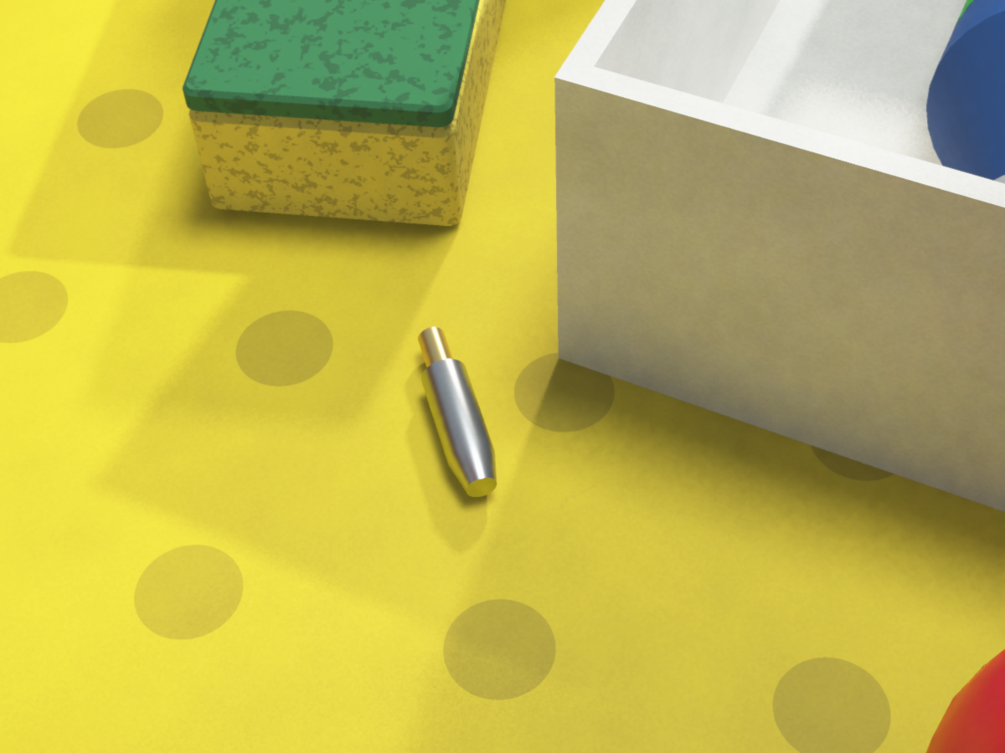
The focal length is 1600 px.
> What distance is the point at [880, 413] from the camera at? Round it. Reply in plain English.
Approximately 12 in.
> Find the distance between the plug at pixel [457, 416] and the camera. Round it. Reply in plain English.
12 in from the camera.
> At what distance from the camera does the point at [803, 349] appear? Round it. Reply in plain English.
It's about 11 in away.
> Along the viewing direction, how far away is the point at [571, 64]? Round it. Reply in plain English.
The camera is 11 in from the point at [571, 64].
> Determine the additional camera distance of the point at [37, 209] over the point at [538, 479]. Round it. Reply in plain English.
Close to 2 in.
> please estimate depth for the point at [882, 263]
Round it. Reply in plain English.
I'd estimate 10 in.
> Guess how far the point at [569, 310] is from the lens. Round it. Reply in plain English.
12 in or so.
